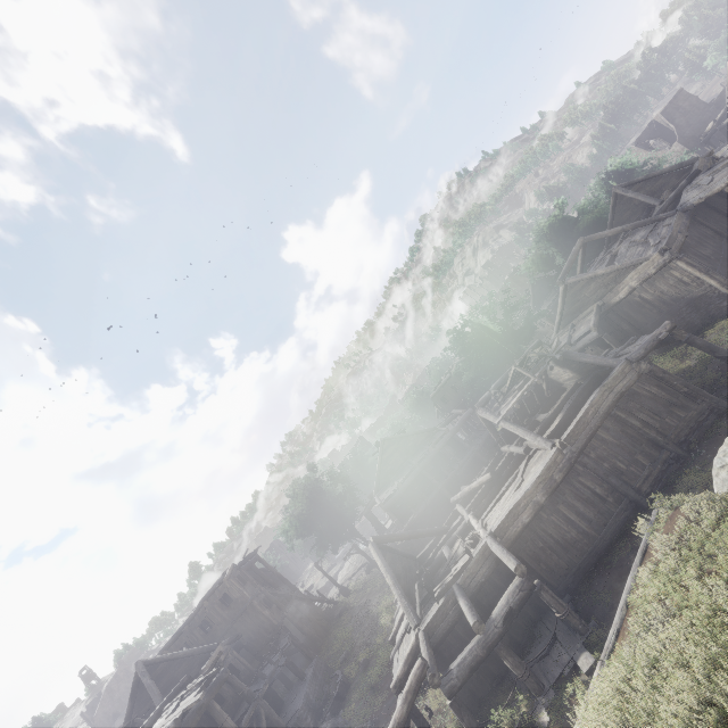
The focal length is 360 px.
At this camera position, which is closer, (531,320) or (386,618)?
(386,618)

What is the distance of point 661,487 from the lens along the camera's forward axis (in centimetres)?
1378

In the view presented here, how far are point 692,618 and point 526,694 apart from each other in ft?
30.2

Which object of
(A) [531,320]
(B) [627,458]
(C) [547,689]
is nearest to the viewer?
(C) [547,689]

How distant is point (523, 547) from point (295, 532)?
30567 millimetres

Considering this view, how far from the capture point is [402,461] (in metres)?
34.0

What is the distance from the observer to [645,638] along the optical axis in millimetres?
5984

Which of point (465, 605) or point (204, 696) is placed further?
point (204, 696)

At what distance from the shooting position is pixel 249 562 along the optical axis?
1303 inches

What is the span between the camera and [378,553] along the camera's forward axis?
1845cm

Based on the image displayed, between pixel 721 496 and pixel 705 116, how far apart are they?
65.0m

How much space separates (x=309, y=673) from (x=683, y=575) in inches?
974

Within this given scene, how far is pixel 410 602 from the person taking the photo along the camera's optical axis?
614 inches

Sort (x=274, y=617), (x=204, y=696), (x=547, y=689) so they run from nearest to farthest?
(x=547, y=689), (x=204, y=696), (x=274, y=617)

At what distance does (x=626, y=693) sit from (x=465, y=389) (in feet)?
119

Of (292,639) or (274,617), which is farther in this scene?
(274,617)

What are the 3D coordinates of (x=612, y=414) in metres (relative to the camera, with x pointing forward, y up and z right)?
(14.70, -2.04, 10.04)

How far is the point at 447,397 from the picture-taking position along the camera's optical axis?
42719mm

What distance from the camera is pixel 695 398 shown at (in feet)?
47.1

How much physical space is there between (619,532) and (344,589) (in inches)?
1271

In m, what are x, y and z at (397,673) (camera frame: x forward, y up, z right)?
(14.20, -12.09, 1.31)

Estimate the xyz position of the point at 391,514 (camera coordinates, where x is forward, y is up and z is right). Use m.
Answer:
(30.39, -12.58, 2.33)

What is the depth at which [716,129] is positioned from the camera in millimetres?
41312
